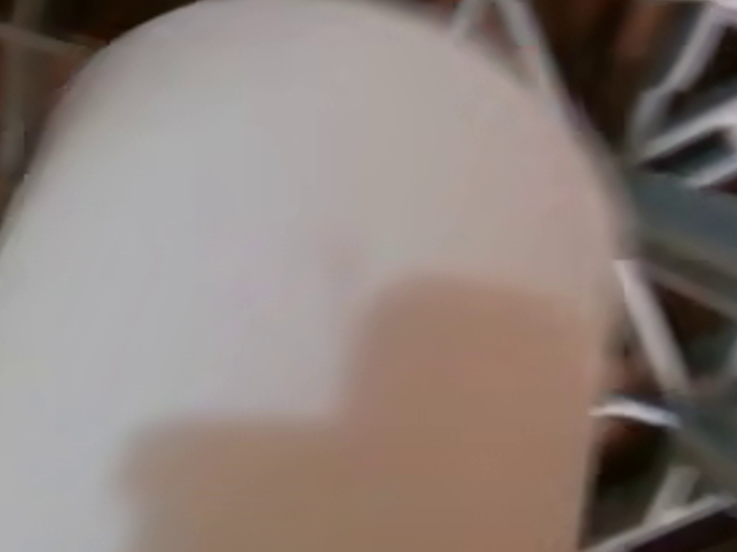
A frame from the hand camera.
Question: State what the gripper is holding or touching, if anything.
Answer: Can't tell; no gripper is clearly visible.

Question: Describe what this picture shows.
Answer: A blurry close-up of a smooth, pale, round-ended object with a tan shadow-like patch on it, in front of a dark, brownish background crossed by white and grey bars.

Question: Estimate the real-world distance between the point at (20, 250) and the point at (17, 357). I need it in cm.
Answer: 1.3 centimeters

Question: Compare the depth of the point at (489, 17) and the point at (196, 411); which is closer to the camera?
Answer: the point at (196, 411)

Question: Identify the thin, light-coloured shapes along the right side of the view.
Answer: They look like white and grey bars or strips crossing at angles, but they are too blurry to identify for certain.

